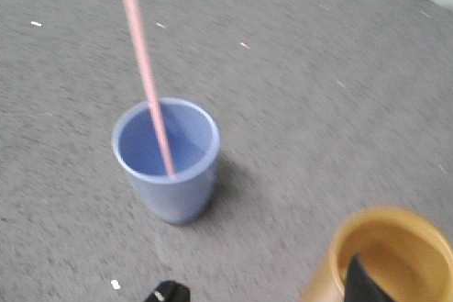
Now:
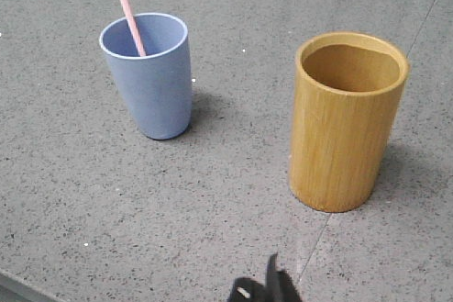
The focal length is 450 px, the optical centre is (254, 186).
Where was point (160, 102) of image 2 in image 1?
[175, 205]
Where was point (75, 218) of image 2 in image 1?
out of view
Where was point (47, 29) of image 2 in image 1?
[65, 28]
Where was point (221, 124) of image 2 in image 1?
[240, 210]
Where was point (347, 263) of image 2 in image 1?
out of view
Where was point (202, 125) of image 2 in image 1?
[219, 207]
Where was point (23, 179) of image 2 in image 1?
[19, 252]
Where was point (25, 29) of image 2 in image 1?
[40, 23]
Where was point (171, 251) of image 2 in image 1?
out of view
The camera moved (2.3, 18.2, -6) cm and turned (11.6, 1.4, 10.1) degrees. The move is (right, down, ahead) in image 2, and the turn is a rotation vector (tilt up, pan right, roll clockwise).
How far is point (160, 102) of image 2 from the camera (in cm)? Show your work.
Same point in image 1: (175, 205)
Lens distortion: small
Corrected for the turn = (175, 205) rotated by (-11.6, -1.4, -10.1) degrees = (174, 313)
Disparity in y = 313 - 102 = 211 px
Pixels from centre = 313 - 186 = 127 px
Depth = (focal length * move down - pixels from centre * move ahead) / disparity = (450 * 18.2 - 127 * (-6)) / 211 = (8190 - (-762)) / 211 = 8952 / 211 = 42.4 cm
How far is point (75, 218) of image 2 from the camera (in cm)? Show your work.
Same point in image 1: out of view, so can't triangulate
Depth by eye ~ 40.5 cm
